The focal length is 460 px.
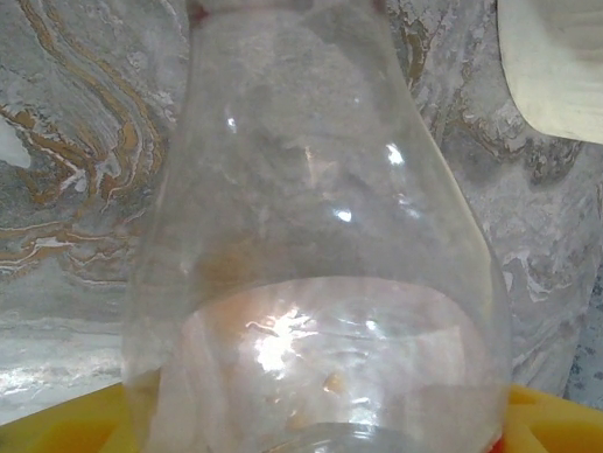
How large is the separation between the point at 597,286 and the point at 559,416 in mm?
635

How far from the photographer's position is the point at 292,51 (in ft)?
0.64

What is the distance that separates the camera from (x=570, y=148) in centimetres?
39.3

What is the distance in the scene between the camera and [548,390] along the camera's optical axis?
0.52 meters

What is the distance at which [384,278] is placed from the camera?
27.2 cm

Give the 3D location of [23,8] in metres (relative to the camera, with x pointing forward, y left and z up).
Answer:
(0.138, 0.082, 0.065)

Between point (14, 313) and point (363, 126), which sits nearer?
point (14, 313)

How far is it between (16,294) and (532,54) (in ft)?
0.96

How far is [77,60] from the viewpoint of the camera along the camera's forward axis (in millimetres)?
150

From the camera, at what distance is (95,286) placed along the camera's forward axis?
0.17m

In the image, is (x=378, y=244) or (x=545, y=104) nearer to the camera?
(x=378, y=244)

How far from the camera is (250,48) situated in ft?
0.61

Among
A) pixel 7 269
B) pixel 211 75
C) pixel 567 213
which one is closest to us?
pixel 7 269

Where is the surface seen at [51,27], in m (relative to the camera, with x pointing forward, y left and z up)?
(0.144, 0.077, 0.062)

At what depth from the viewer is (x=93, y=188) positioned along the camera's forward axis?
16.3 centimetres

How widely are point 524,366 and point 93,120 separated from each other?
1.487 feet

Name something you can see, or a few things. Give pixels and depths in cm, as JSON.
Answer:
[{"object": "bin", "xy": [595, 51], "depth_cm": 24.2}]

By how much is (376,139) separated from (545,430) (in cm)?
18.9
